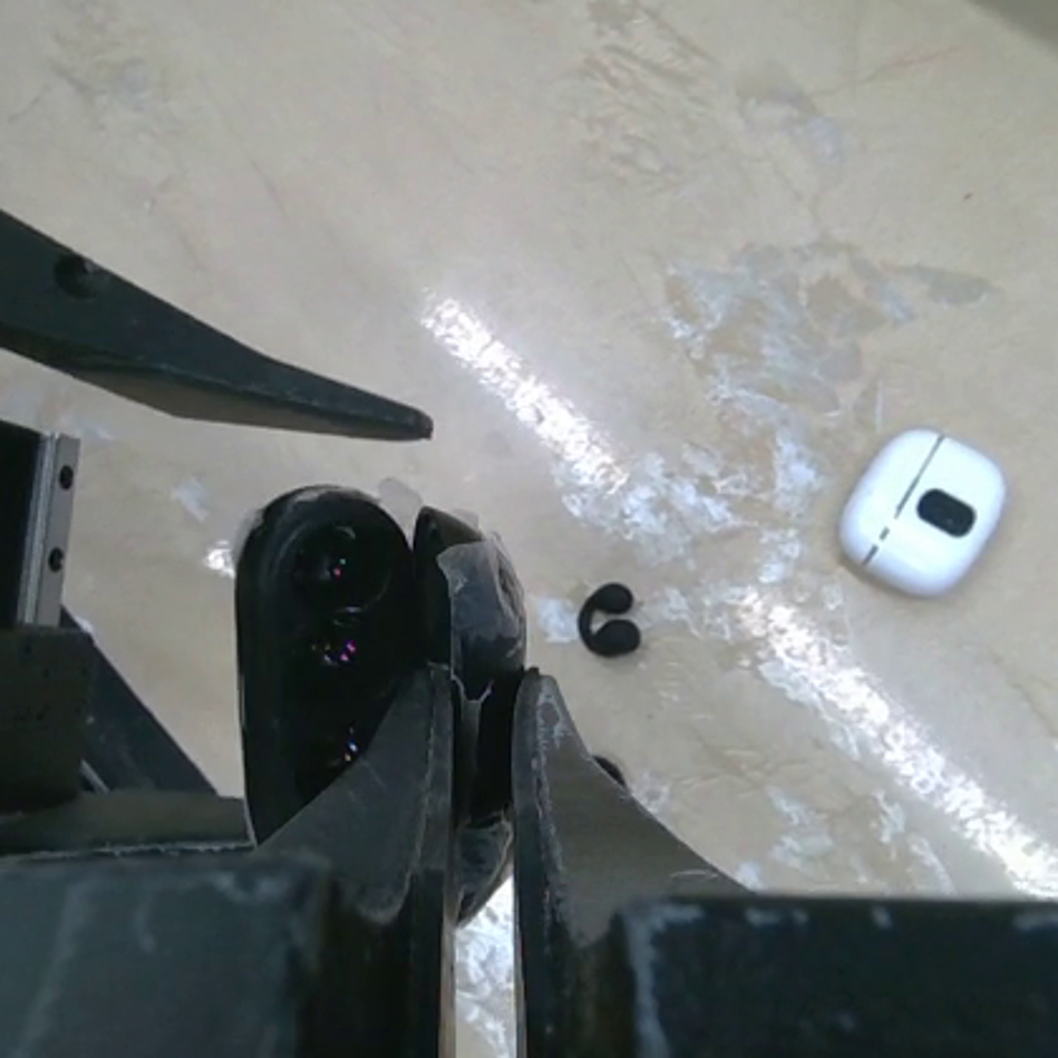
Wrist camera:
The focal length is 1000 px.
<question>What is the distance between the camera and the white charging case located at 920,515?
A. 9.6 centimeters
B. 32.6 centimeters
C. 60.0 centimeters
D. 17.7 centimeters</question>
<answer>B. 32.6 centimeters</answer>
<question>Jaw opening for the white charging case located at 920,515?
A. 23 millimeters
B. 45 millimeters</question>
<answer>B. 45 millimeters</answer>
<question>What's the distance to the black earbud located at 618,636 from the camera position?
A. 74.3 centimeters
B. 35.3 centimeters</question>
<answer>B. 35.3 centimeters</answer>
